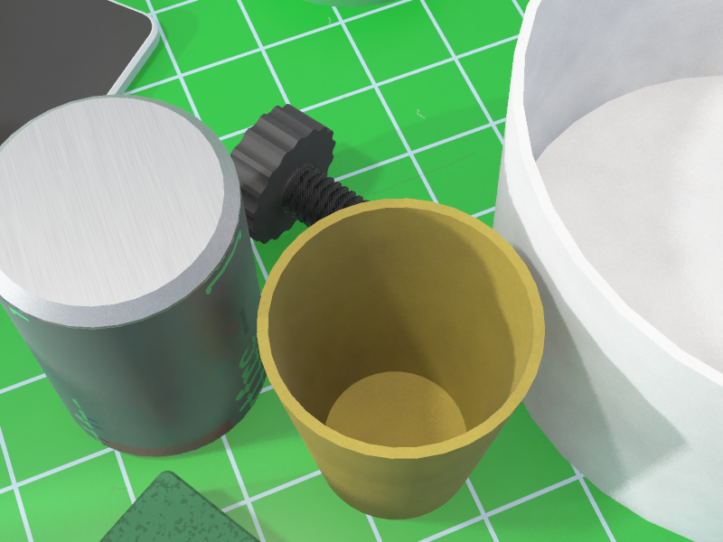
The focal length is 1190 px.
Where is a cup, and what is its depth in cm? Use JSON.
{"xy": [399, 349], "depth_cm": 39.8}
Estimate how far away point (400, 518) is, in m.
0.387
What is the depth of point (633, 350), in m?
0.305
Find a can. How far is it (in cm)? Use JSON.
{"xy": [132, 271], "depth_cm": 30.9}
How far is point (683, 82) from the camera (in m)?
0.467
